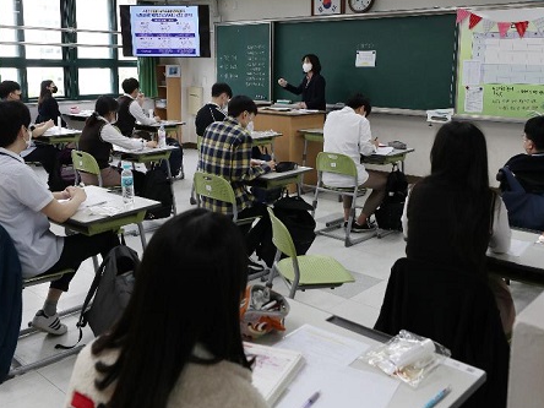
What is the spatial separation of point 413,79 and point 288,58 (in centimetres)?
212

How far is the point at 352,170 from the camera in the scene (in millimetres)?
5015

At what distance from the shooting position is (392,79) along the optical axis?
7762 millimetres

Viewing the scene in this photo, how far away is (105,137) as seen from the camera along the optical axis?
18.1 feet

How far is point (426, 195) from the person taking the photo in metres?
2.20

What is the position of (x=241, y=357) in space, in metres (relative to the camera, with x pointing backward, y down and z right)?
(-1.14, 0.29, -0.06)

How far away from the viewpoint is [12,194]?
9.02 feet

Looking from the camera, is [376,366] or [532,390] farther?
[376,366]

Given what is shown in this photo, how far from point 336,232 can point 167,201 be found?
157cm

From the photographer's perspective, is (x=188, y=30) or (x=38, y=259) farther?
(x=188, y=30)

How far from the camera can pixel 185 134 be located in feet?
36.1

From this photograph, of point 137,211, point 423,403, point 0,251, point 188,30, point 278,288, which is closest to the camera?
point 423,403

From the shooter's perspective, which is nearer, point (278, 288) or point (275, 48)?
point (278, 288)

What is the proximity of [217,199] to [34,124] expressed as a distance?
16.2ft

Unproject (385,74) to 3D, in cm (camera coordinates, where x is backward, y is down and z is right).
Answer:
(-782, -172, 150)

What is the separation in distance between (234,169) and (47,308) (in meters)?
1.57

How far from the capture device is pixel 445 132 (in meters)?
2.25

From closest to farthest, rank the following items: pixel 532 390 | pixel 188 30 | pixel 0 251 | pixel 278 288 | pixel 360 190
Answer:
pixel 532 390
pixel 0 251
pixel 278 288
pixel 360 190
pixel 188 30

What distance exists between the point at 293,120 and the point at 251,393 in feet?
20.0

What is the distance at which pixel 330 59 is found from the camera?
8.35 metres

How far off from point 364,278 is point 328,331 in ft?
8.46

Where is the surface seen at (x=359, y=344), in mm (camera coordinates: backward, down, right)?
(-1713, 405, 252)

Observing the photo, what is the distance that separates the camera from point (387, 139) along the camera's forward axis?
26.8 ft
